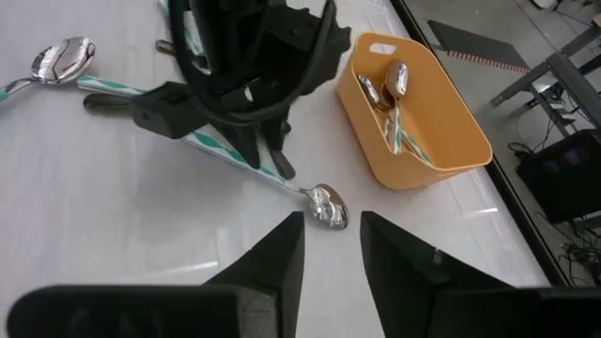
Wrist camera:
**Question:** which way to nudge the arm for the green-and-white striped handle near (95, 84), left or right
**Answer:** left

**Question:** I'm the arm. In my wrist camera, how far is the green-and-white striped handle near (95, 84) above or below where I'm pointing in cm?
**Answer:** up: 3.3 cm

**Question:** What is the depth gap between the gripper fingertips and the green-and-white striped handle near (95, 84), along the approach direction only in cm?
**Answer:** 18.4 cm

